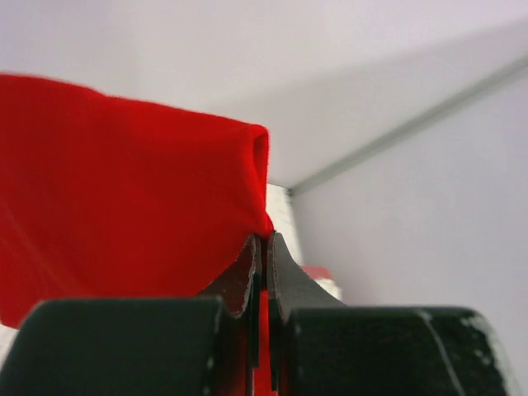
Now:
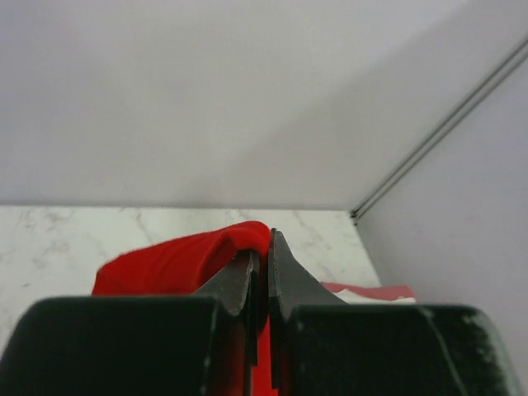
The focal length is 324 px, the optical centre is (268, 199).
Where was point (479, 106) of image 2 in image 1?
[430, 128]
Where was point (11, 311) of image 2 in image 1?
out of view
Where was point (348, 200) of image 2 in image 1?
[288, 178]
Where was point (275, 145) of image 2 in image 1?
[253, 109]
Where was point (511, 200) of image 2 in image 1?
[432, 214]
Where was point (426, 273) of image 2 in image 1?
[345, 260]
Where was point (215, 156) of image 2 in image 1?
[189, 102]
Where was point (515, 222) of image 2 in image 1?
[430, 232]
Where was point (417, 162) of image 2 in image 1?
[363, 160]
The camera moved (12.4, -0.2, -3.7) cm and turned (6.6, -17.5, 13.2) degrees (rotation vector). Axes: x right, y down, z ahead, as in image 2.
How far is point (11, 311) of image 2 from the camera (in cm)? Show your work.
Match in image 1: out of view, so can't triangulate
Estimated depth ~ 53.3 cm
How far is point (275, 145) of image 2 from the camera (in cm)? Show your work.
Match in image 1: (253, 109)
Lens distortion: small
Without the rotation = (253, 109) rotated by (-6.6, 17.5, -13.2) degrees = (336, 141)
Parallax in x = 336 - 275 = 61 px
Pixels from centre = 336 - 268 = 68 px
Depth = (focal length * move right - pixels from centre * move ahead) / parallax = (324 * 12.4 - 68 * (-3.7)) / 61 = (4017.6 - (-251.6)) / 61 = 4269.2 / 61 = 70.0 cm
